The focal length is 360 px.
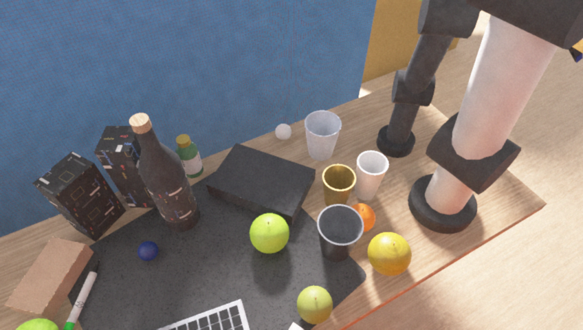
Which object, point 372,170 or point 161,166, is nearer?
point 161,166

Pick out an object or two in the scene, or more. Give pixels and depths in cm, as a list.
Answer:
- bottle (165,177): 64.9 cm
- box (50,278): 68.8 cm
- cup (339,231): 76.8 cm

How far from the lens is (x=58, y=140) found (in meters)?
0.915

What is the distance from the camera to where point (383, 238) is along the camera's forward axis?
0.703m

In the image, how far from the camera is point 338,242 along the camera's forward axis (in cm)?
77.2

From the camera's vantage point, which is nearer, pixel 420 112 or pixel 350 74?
pixel 420 112

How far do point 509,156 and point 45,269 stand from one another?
2.857 ft

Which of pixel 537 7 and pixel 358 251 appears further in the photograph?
pixel 358 251

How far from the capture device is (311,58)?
1140mm

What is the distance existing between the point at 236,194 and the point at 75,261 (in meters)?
0.338

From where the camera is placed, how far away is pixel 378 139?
0.927m

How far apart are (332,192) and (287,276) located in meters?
0.193

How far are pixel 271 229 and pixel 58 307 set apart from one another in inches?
16.72

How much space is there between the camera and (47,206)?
3.412 feet

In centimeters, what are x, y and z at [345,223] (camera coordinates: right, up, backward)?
(11.0, -11.8, -74.2)

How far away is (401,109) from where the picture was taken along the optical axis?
82.6cm

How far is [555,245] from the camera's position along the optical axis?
4.730 ft

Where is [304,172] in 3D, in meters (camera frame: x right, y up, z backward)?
(0.031, -0.018, -0.845)
